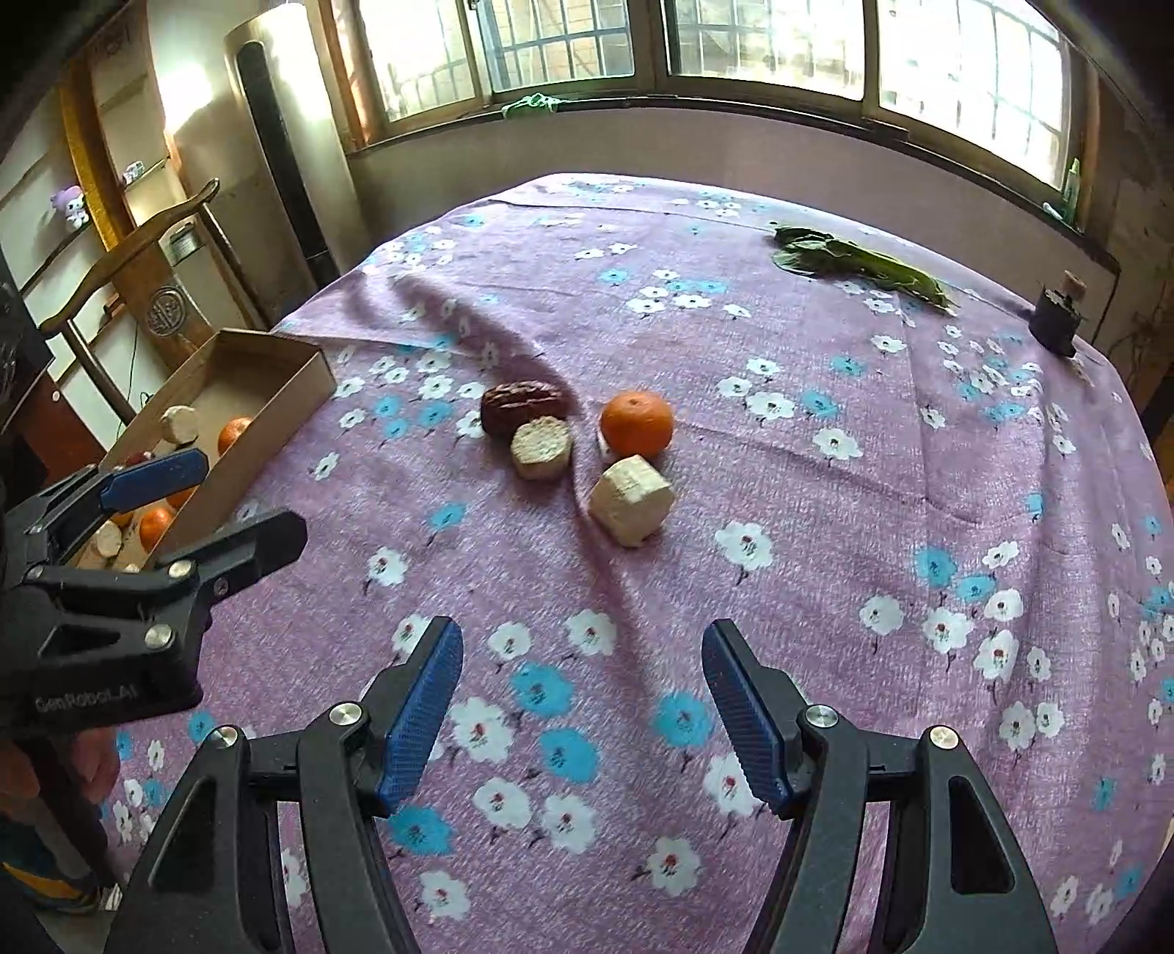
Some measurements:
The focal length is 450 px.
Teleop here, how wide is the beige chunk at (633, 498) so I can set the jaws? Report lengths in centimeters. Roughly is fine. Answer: 3 cm
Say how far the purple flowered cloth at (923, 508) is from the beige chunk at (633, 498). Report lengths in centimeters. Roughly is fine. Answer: 15 cm
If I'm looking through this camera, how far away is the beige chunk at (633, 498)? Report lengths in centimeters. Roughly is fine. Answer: 17 cm
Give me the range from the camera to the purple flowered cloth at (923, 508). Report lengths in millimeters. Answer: 177 mm
